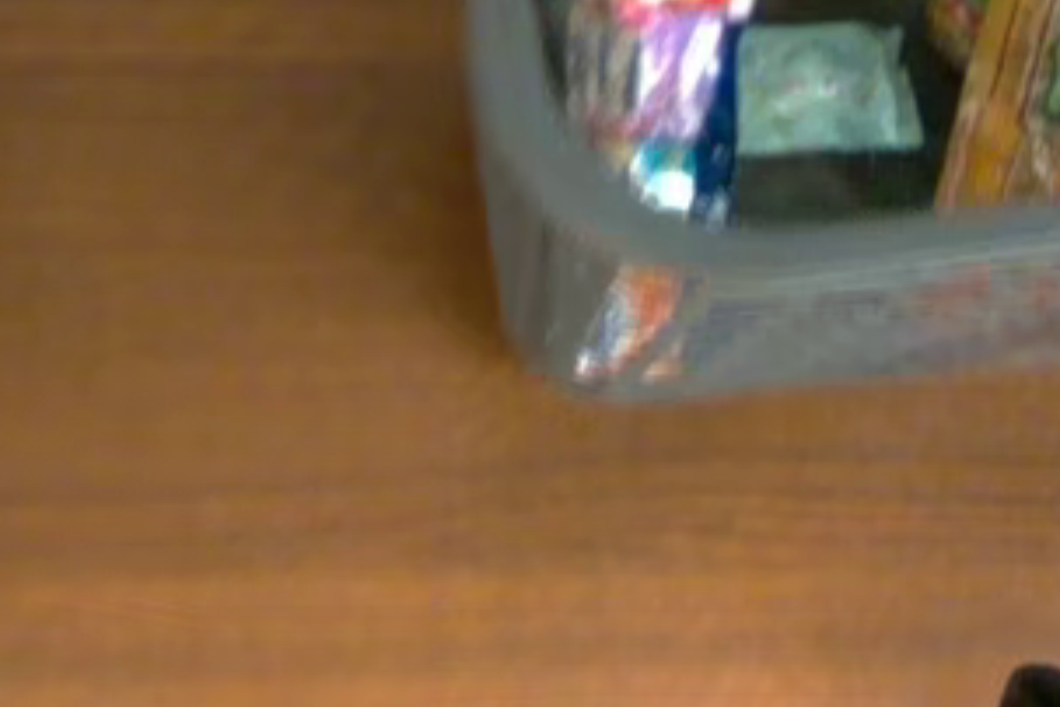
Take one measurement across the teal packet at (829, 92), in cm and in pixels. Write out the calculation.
Actual span ≈ 6.3 cm
Edges: (827, 22), (831, 152)
Span in pixels = √((831 - 827)² + (152 - 22)²) = 130 px
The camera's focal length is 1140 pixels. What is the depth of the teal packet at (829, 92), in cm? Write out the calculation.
Distance from the camera = focal length · actual span / span in pixels = 1140 · 6.3 / 130 = 55.2 cm
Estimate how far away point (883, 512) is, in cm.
55.3
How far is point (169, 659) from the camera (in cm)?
50.8
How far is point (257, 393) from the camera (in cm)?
55.4
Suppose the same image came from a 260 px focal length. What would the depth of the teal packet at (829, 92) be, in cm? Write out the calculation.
Distance from the camera = focal length · actual span / span in pixels = 260 · 6.3 / 130 = 12.6 cm
